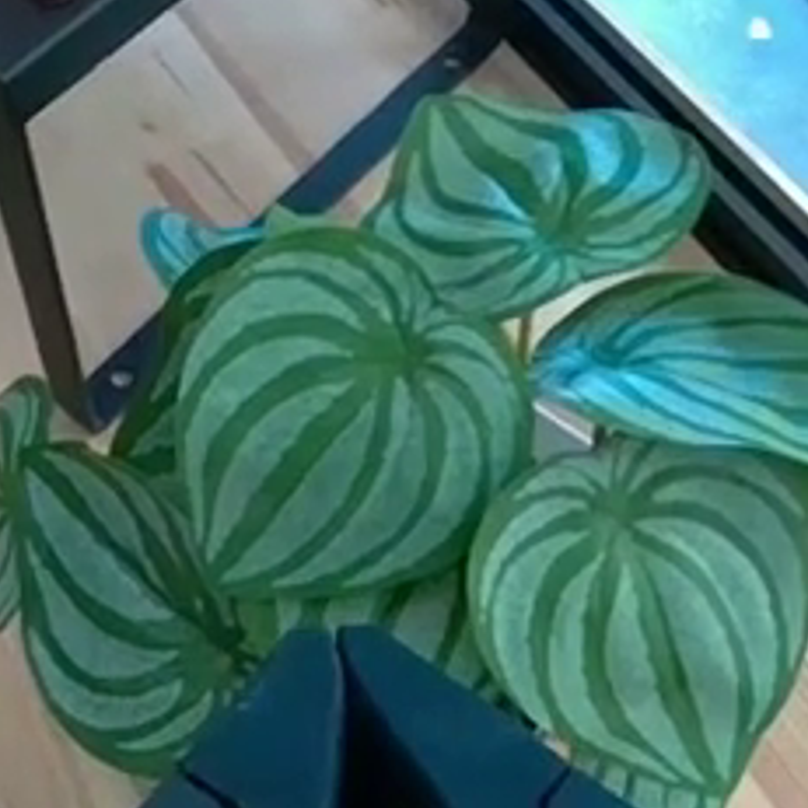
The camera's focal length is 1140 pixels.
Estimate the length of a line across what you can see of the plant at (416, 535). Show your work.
Real size ≈ 14.4 cm
Endpoints: (94, 752), (773, 295)
Apparent size = √((773 − 94)² + (752 − 295)²) = 818 px
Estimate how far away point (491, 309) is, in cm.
17.7
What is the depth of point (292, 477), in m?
0.181
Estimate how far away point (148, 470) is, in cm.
23.1
